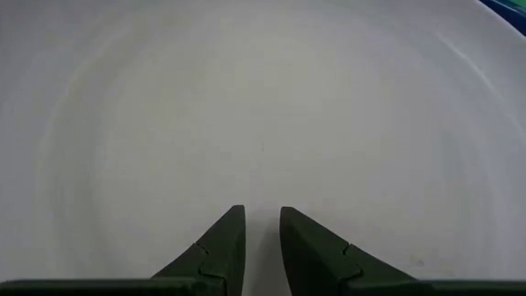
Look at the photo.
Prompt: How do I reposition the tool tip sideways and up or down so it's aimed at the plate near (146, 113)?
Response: Left: 5.2cm / up: 3.2cm.

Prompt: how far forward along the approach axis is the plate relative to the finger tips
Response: 4.0cm.

